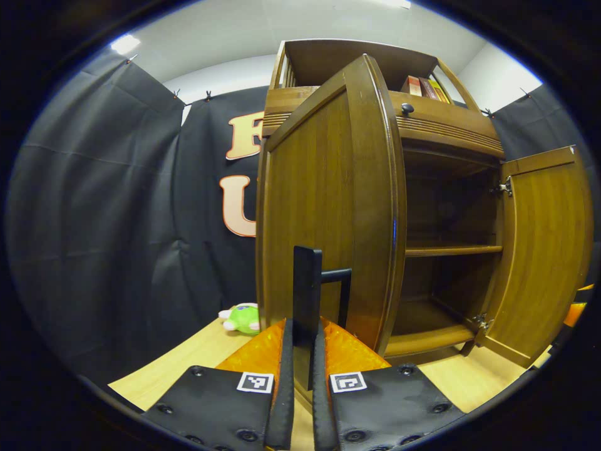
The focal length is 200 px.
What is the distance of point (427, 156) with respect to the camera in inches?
13.55

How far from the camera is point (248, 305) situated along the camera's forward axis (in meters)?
0.626

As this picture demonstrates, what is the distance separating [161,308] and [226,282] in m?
0.383

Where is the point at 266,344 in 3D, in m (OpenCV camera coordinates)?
(-0.019, 0.076, 0.093)

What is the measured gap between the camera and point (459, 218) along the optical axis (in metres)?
0.496

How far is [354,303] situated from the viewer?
0.136 m

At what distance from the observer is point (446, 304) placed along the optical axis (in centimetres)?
51.6

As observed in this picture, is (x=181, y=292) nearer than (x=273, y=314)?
No

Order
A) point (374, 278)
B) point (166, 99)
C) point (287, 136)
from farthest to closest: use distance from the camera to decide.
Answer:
point (166, 99) → point (287, 136) → point (374, 278)

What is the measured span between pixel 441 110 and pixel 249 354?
0.542 metres

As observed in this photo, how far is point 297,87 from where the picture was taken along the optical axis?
13.48 inches

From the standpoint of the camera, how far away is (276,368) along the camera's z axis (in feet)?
0.228

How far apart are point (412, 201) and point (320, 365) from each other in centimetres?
70.7

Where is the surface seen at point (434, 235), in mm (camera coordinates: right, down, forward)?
(490, 39, 617)

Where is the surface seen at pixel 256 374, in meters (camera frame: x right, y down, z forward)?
(-0.019, 0.071, 0.061)

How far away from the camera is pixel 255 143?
86.1 cm

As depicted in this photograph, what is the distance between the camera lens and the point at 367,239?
0.134m

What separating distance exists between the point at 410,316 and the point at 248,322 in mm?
538

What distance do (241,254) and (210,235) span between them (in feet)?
0.684

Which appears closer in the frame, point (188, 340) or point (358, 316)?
point (358, 316)

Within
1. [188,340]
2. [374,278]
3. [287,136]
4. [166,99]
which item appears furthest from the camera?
[166,99]

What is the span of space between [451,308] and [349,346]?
654 mm

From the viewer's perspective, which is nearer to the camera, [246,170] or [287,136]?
[287,136]
